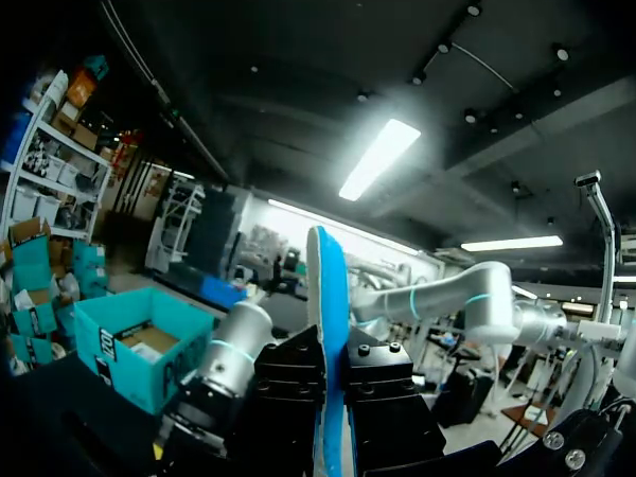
**Which is farther from the spot the photo was taken from, the spot at (474, 376) or the spot at (467, 146)? Answer in a sentence.**
The spot at (467, 146) is deeper.

**The spot at (283, 214) nearer to the lens than the spot at (169, 177)? True or false?**
false

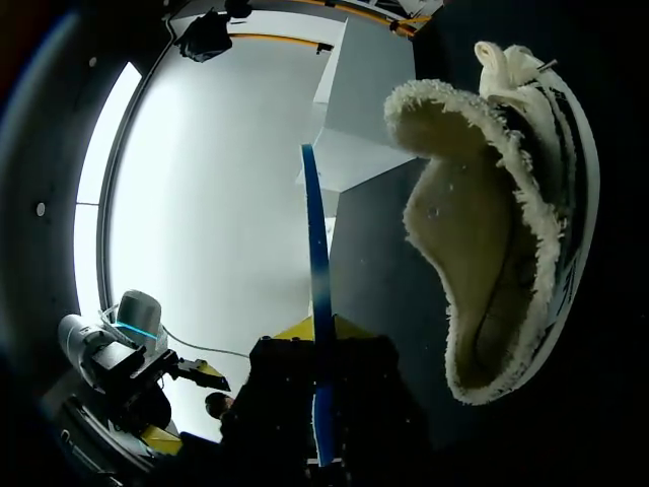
**Which is farther from the spot the photo was taken from, the spot at (387, 166) or the spot at (163, 126)? Answer in a sentence.**
The spot at (163, 126) is deeper.

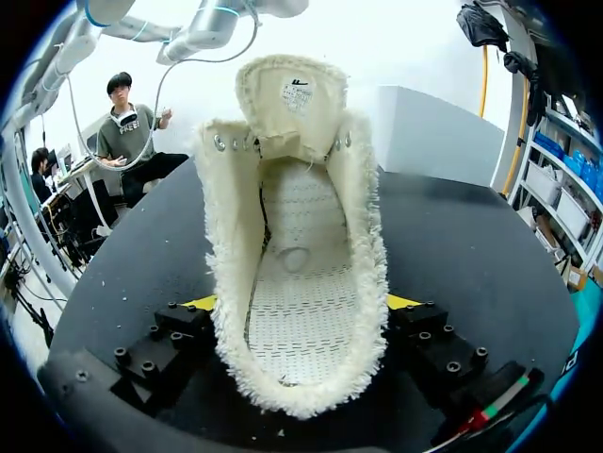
**Which is farther from the spot the photo was taken from, the spot at (288, 254) or the spot at (397, 170)? Answer in a sentence.**
The spot at (397, 170) is deeper.

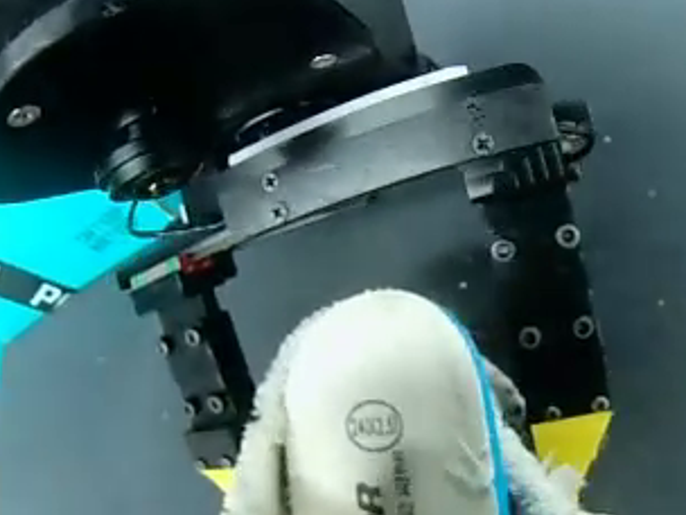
**Which is farther from the spot the photo was taken from, the spot at (648, 114) or the cream insole at pixel (400, 466)? Answer in a sentence.**
The spot at (648, 114) is deeper.

